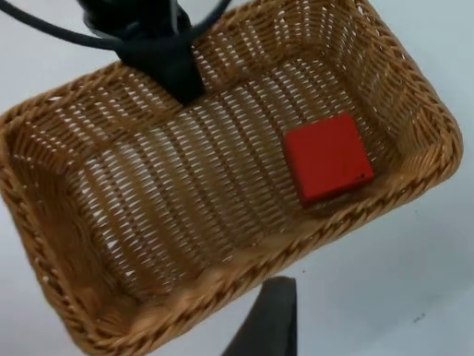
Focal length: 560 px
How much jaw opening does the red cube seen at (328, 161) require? 60 millimeters
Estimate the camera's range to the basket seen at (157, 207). 482 millimeters
